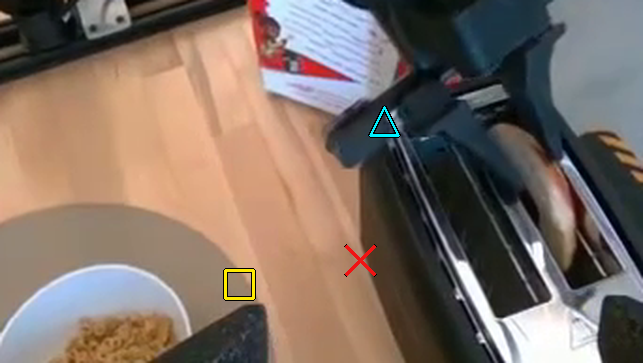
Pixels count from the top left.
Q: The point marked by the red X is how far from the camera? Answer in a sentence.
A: The distance between the lens and the point marked by the red X is 54.7 cm.
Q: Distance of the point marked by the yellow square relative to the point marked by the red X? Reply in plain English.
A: Straight-line distance, the point marked by the red X to the point marked by the yellow square: 11.0 cm.
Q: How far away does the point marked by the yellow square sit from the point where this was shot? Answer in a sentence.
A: In camera coordinates, the point marked by the yellow square has a depth of 54.7 cm.
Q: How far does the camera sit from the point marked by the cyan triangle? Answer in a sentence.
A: The range from the camera to the point marked by the cyan triangle is 32.3 cm.
